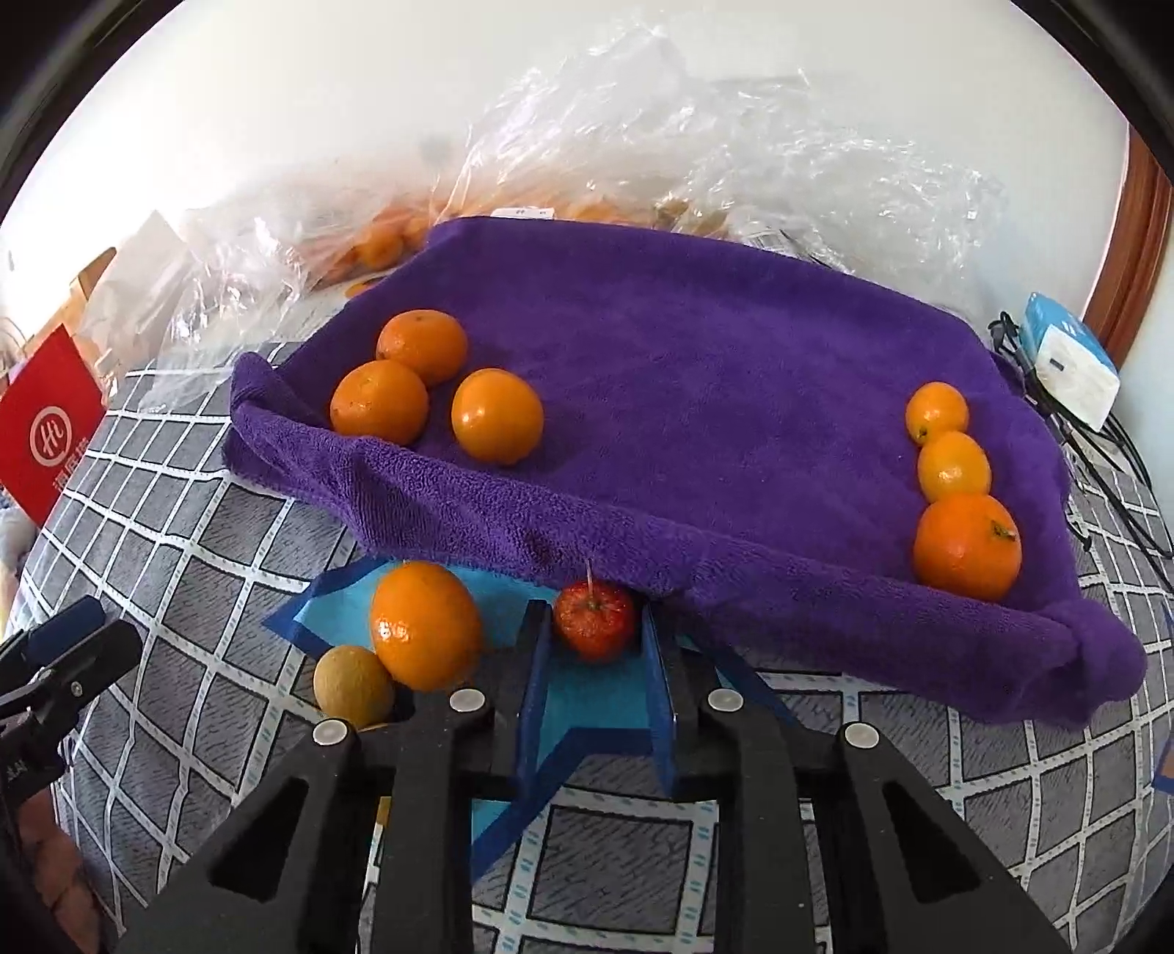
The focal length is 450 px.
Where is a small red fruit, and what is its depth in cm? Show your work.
Pixel: (595, 621)
Endpoints: (566, 587), (626, 647)
Size in pixels = sqrt((626 - 566)^2 + (647 - 587)^2) = 85 px
Real size: about 2.2 cm
Depth = focal length * real size / size in pixels = 450 * 2.2 / 85 = 11.6 cm
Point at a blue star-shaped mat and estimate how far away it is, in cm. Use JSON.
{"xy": [588, 705], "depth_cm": 11.4}
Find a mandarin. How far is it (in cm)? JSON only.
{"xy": [426, 626], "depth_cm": 10.2}
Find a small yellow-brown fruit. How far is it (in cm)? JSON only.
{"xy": [354, 687], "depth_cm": 9.7}
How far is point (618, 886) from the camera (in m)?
0.081
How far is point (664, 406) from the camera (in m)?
0.178
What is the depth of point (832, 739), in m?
0.068
